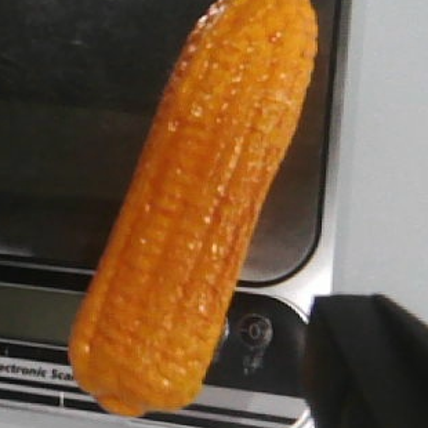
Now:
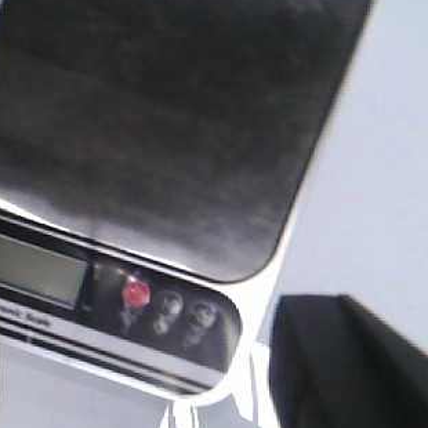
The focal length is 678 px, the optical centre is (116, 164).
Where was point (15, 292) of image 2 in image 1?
[33, 347]
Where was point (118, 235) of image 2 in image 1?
hidden
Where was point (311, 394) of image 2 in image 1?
on the gripper
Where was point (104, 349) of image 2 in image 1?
hidden
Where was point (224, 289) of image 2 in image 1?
[272, 290]
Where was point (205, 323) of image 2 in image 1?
[262, 340]
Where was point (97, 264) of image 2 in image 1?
hidden
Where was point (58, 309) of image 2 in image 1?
hidden
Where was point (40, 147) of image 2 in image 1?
[13, 169]
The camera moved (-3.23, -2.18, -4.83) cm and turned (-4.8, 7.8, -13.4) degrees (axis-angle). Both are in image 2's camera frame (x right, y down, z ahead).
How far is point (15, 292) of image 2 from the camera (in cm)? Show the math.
In image 1: (33, 347)
Lens distortion: small
With the camera's turn undone = (33, 347) rotated by (4.8, -7.8, 13.4) degrees = (-94, 257)
Shift in x = -94 - 15 = -109 px
Pixels from centre = -94 - 116 = -210 px
Depth = (focal length × move right - pixels from centre × move ahead) / shift = (678 × (-3.23) - (-210) × (-4.83)) / (-109) = (-2189.94 - 1014.3) / (-109) = -3204.24 / (-109) = 29.4 cm
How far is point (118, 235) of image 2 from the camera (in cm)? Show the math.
In image 1: hidden, so can't triangulate
Depth ≈ 27.1 cm
